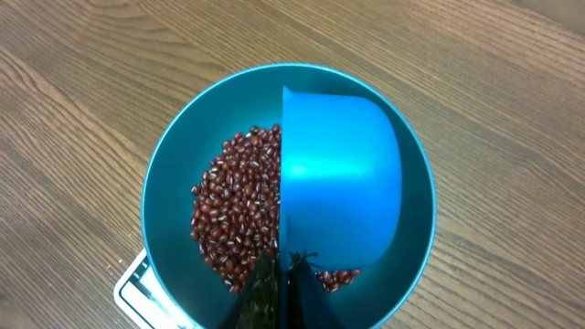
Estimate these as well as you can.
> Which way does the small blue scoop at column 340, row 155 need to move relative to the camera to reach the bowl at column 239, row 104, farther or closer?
farther
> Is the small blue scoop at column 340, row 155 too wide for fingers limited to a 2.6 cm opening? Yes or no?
yes
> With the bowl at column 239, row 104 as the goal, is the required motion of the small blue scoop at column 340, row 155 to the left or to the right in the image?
left
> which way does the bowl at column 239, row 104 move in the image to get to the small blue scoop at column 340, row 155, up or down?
down
